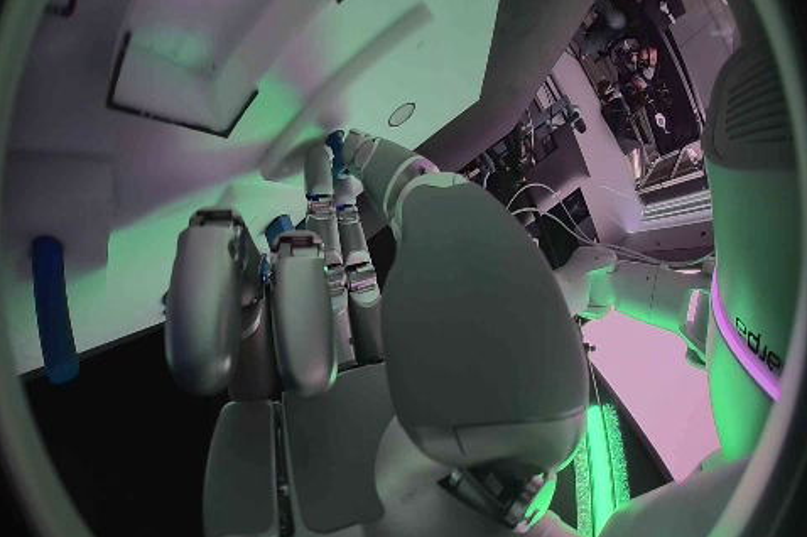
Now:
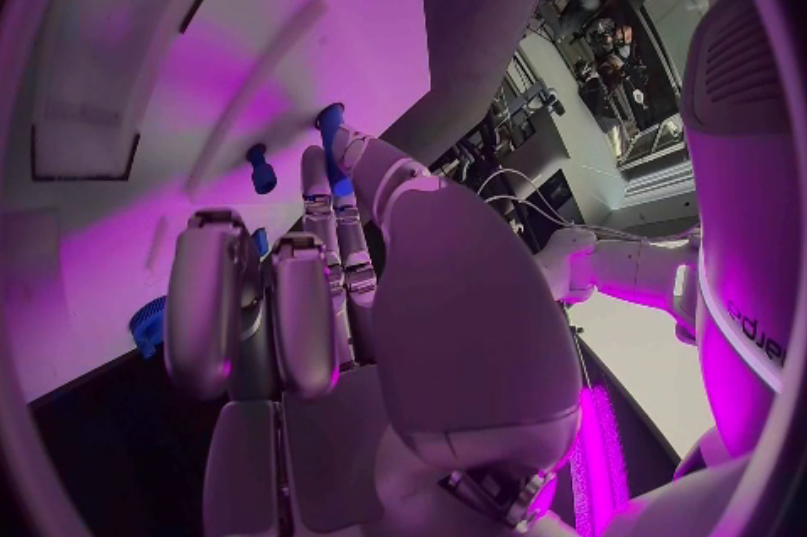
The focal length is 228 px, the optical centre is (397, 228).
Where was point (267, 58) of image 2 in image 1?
[371, 51]
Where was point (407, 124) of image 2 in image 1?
[452, 130]
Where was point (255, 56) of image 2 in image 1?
[362, 46]
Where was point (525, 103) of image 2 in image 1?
[549, 118]
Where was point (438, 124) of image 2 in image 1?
[474, 133]
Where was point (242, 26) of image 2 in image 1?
[360, 14]
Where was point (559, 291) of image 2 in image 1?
[578, 306]
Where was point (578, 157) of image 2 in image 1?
[597, 177]
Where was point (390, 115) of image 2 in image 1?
[442, 121]
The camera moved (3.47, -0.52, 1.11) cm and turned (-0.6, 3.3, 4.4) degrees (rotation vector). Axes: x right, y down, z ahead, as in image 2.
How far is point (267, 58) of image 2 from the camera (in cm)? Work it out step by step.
In image 1: (371, 51)
Lens distortion: too large to triangulate
Estimated depth ~ 8.0 cm
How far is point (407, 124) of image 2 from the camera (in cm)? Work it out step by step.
In image 1: (452, 130)
Lens distortion: too large to triangulate
Estimated depth ~ 27.9 cm
